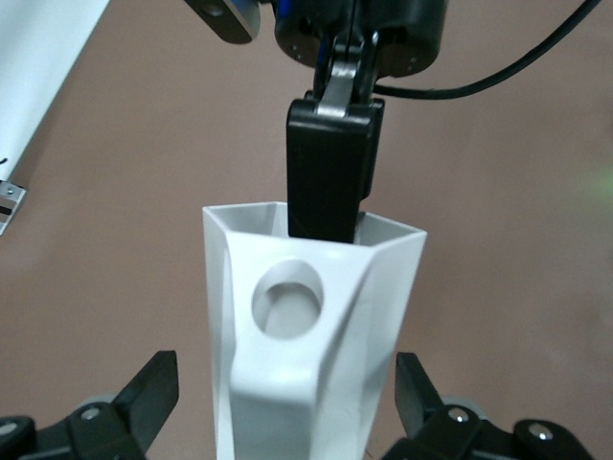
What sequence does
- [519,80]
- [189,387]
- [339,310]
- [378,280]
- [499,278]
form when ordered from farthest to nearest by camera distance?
[519,80]
[499,278]
[189,387]
[378,280]
[339,310]

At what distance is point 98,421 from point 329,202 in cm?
12.7

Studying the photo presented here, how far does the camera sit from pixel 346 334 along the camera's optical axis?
0.16 meters

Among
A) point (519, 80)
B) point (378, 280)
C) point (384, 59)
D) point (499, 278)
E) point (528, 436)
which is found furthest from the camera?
point (519, 80)

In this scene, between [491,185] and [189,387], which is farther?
[491,185]

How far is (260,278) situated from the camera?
0.15 metres

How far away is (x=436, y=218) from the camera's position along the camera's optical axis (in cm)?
60.5

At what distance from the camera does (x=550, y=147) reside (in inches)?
24.97

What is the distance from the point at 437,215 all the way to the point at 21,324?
0.67 meters

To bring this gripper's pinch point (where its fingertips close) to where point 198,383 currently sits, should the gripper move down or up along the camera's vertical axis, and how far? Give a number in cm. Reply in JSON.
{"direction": "down", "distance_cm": 16.0}

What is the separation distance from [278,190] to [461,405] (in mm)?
518

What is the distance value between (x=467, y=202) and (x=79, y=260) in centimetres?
62.7

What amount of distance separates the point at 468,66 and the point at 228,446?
70.5cm

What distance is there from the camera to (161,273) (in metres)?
0.57

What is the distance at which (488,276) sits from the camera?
592 millimetres

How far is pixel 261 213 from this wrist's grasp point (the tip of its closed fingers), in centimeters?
8.8

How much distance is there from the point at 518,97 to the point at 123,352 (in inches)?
30.58

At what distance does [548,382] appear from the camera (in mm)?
567

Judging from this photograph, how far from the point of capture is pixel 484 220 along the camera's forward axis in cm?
60.7

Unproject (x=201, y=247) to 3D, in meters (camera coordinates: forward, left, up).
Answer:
(0.584, 0.170, -0.021)

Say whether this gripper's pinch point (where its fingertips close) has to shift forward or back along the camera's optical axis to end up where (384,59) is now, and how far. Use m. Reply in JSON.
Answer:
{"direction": "forward", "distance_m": 0.028}

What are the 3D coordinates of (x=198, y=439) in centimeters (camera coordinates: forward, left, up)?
(53.6, 16.1, -29.9)

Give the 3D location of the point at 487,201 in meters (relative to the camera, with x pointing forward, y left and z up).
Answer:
(0.613, -0.295, 0.054)

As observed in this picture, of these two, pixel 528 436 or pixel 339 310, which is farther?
pixel 339 310

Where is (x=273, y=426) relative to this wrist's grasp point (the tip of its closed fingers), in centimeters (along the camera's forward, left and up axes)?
(-2.6, 0.3, -1.0)

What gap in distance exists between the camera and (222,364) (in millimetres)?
147
